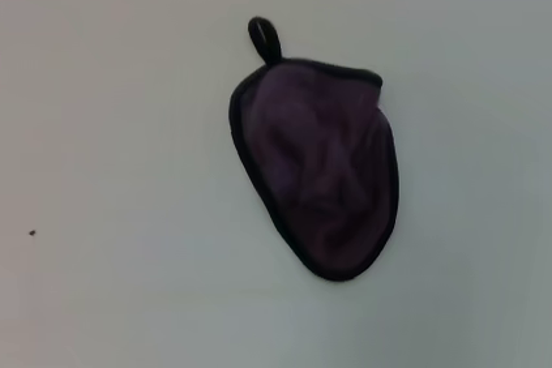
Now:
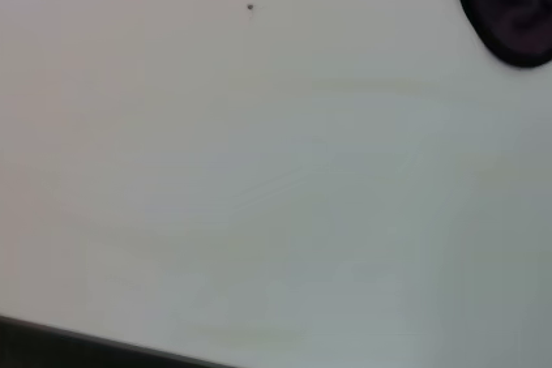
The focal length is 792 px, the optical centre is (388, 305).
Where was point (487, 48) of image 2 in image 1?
[303, 264]
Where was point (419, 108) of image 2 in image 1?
[243, 338]
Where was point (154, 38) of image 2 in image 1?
out of view
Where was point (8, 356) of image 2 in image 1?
out of view
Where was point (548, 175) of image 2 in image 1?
out of view
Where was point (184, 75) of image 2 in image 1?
out of view
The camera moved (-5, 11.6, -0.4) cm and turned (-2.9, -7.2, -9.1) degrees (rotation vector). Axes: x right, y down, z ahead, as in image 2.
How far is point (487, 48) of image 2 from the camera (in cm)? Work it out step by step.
Same point in image 1: (303, 264)
Lens distortion: small
Corrected for the turn = (303, 264) rotated by (2.9, 7.2, 9.1) degrees = (413, 219)
Shift in y = 219 − 48 = 171 px
Pixels from centre = 219 − 305 = -86 px
Depth = (focal length × move down − pixels from centre × move ahead) / shift = (792 × 11.6 − (-86) × (-0.4)) / 171 = (9187.2 − 34.4) / 171 = 9152.8 / 171 = 53.5 cm
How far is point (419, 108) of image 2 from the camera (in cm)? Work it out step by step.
Same point in image 1: (243, 338)
Lens distortion: small
Corrected for the turn = (243, 338) rotated by (2.9, 7.2, 9.1) degrees = (344, 283)
Shift in y = 283 − 108 = 175 px
Pixels from centre = 283 − 305 = -22 px
Depth = (focal length × move down − pixels from centre × move ahead) / shift = (792 × 11.6 − (-22) × (-0.4)) / 175 = (9187.2 − 8.8) / 175 = 9178.4 / 175 = 52.4 cm
